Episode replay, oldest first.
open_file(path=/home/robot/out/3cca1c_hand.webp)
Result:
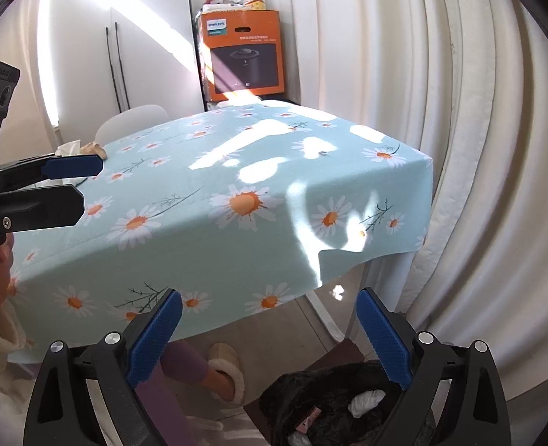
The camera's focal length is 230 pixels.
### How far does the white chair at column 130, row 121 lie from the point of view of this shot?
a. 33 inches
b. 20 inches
a. 33 inches

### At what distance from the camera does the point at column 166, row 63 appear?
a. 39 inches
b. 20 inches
a. 39 inches

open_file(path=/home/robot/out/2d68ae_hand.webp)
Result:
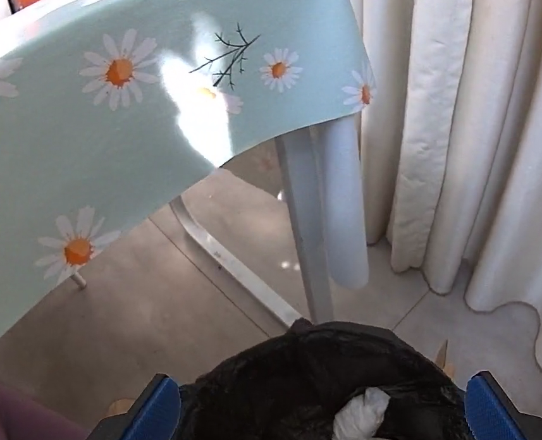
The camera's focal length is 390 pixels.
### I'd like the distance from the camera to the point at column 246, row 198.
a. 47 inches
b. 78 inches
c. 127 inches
a. 47 inches

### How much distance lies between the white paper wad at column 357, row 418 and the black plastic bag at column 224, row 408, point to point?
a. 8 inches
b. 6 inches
b. 6 inches

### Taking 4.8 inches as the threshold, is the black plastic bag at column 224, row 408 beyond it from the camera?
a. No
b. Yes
b. Yes

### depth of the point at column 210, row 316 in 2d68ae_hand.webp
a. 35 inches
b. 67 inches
a. 35 inches

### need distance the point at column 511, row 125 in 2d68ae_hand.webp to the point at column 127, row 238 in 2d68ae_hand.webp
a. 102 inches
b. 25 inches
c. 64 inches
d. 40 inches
d. 40 inches

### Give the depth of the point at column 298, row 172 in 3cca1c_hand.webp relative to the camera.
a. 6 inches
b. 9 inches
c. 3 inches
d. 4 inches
b. 9 inches

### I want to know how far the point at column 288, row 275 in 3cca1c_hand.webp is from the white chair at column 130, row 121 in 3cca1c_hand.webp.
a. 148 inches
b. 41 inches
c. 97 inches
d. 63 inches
b. 41 inches

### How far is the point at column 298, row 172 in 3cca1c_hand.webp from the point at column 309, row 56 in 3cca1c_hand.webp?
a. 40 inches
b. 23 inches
a. 40 inches

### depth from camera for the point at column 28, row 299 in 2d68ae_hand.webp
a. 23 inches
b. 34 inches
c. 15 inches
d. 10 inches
d. 10 inches

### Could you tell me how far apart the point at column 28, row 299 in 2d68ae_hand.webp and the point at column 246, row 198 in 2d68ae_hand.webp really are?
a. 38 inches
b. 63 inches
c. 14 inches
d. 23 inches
a. 38 inches

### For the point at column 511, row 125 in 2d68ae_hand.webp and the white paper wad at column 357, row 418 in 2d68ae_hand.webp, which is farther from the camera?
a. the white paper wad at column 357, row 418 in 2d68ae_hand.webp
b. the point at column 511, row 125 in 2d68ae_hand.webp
b. the point at column 511, row 125 in 2d68ae_hand.webp

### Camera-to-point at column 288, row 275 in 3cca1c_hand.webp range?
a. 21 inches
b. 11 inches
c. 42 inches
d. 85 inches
b. 11 inches

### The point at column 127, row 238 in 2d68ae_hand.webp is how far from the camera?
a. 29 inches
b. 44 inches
b. 44 inches

